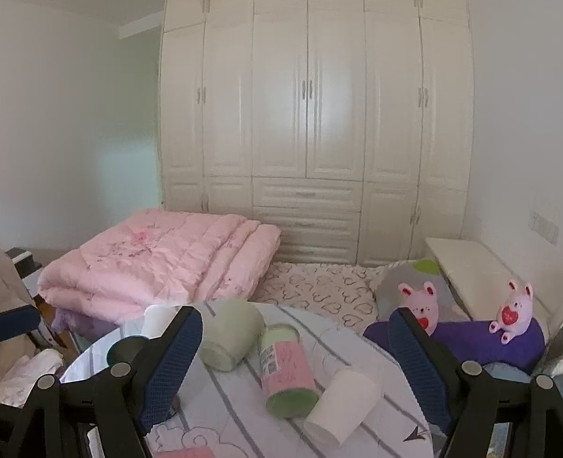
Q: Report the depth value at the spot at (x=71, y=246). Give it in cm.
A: Around 236.8cm.
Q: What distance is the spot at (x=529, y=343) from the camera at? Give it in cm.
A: Around 53.0cm.
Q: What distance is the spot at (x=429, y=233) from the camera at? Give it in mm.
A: Around 1921mm.
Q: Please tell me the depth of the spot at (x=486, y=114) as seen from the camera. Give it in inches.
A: Around 54.4in.
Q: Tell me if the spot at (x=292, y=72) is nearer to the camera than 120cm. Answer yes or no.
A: No.
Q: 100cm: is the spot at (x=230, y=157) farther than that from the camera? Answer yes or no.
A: Yes.
